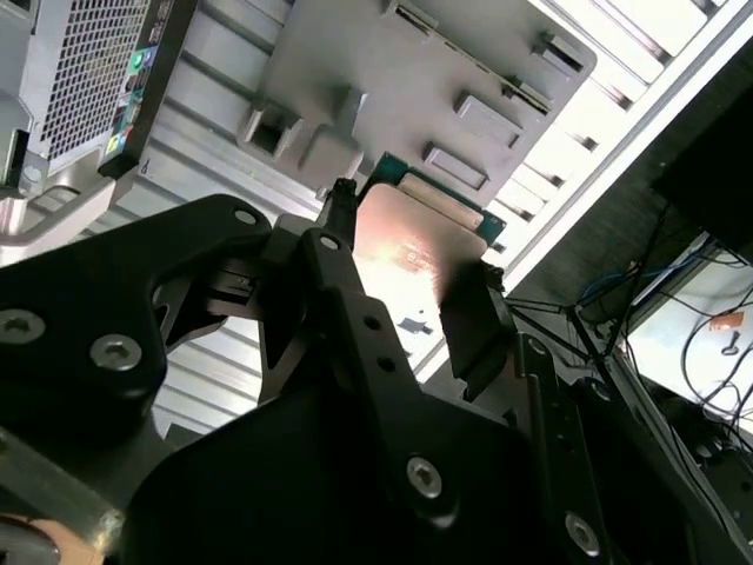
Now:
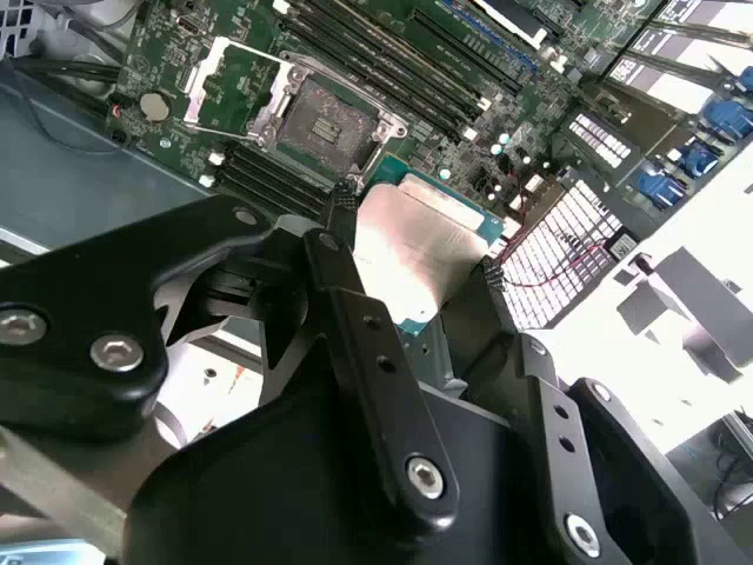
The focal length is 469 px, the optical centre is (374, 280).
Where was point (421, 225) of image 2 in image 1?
moved
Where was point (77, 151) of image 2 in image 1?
out of view
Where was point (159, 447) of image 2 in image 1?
on the gripper
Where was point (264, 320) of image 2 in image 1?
on the gripper
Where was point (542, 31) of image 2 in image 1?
out of view
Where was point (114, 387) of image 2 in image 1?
on the gripper
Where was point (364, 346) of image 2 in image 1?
on the gripper
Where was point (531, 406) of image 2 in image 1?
on the gripper
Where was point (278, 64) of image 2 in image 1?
out of view
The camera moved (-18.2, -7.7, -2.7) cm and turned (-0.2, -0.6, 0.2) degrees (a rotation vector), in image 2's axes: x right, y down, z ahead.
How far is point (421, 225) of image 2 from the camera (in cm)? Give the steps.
Same point in image 1: it moved, so can't triangulate
Depth ≈ 14.1 cm
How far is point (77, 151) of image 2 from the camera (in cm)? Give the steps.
Same point in image 1: out of view, so can't triangulate
Depth ≈ 33.7 cm
